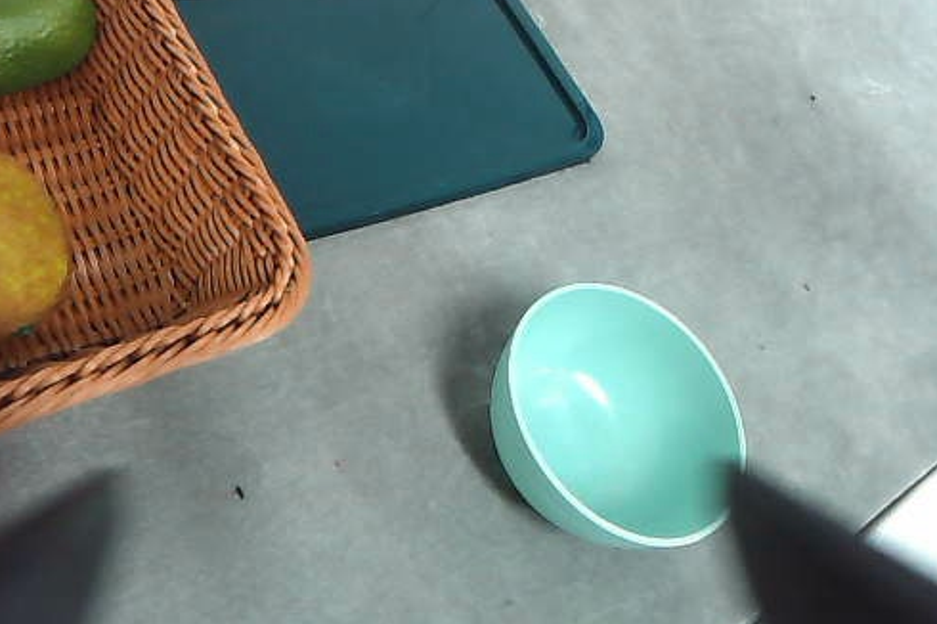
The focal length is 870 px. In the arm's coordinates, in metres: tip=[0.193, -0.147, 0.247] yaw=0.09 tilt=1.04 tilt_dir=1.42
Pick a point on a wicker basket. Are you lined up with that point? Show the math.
Wicker basket: pixel (190, 251)
Where the gripper would land if lowered vertically: below the image
Offset right in the image ≈ -0.029 m
Offset up in the image ≈ 0.174 m
Image right, in the arm's axes = (cos(yaw), sin(yaw)) = (cos(0.09), sin(0.09)) = (0.996, 0.090)
Image up, in the arm's axes = (-sin(yaw), cos(yaw)) = (-0.090, 0.996)
Move = offset right × image right + offset up × image up = -0.029 × (0.996, 0.090) + 0.174 × (-0.090, 0.996) = (-0.045, 0.171) m
Target = tip + move = (0.193, -0.147) + (-0.045, 0.171) = (0.148, 0.024) m
Length of the move = √((-0.045)² + 0.171²) = 0.177 m
Lined up (within 0.02 m)? 0.177 ≥ 0.02, so no
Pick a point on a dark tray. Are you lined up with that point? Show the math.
Dark tray: pixel (394, 89)
Where the gripper would land if lowered vertically: below the image
Offset right in the image ≈ 0.064 m
Offset up in the image ≈ 0.326 m
Image right, in the arm's axes = (cos(yaw), sin(yaw)) = (cos(0.09), sin(0.09)) = (0.996, 0.090)
Image up, in the arm's axes = (-sin(yaw), cos(yaw)) = (-0.090, 0.996)
Move = offset right × image right + offset up × image up = 0.064 × (0.996, 0.090) + 0.326 × (-0.090, 0.996) = (0.034, 0.330) m
Target = tip + move = (0.193, -0.147) + (0.034, 0.330) = (0.227, 0.183) m
Length of the move = √(0.034² + 0.330²) = 0.332 m
Lined up (within 0.02 m)? 0.332 ≥ 0.02, so no
